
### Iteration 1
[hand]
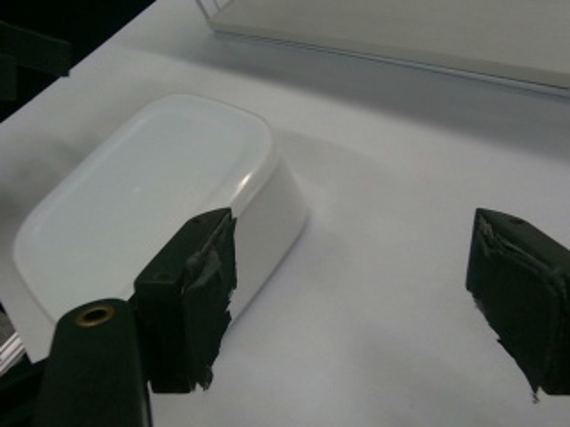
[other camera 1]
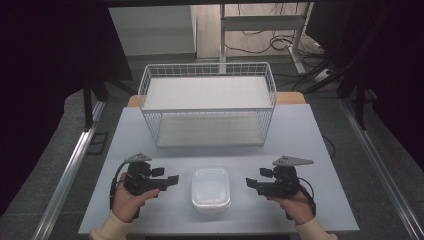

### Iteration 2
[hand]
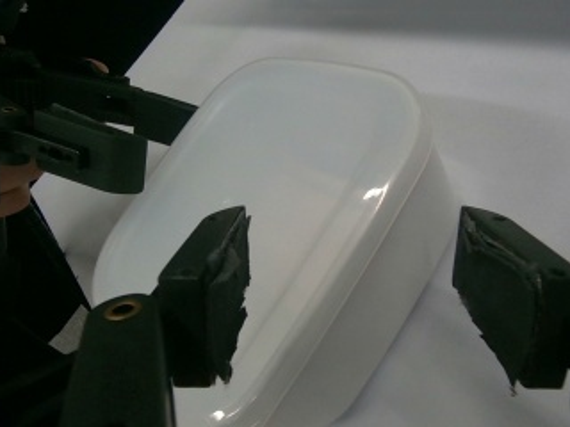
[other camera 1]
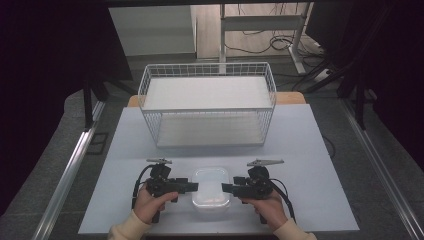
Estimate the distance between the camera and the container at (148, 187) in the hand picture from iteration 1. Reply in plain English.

About 19.3 centimetres.

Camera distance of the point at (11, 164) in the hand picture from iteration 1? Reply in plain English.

About 40.7 centimetres from the camera.

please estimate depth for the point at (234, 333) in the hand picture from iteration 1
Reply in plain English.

The depth is 20.5 centimetres.

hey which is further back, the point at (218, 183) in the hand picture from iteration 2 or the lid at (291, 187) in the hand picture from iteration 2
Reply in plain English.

The point at (218, 183) in the hand picture from iteration 2 is further.

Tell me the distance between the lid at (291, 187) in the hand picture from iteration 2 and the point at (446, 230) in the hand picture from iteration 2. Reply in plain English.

That's roughly 7.2 centimetres.

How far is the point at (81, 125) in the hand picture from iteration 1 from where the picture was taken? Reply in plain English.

39.6 centimetres.

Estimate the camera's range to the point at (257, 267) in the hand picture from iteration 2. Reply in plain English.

The depth is 11.9 centimetres.

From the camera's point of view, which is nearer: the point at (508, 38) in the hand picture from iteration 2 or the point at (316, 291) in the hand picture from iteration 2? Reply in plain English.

The point at (316, 291) in the hand picture from iteration 2 is nearer.

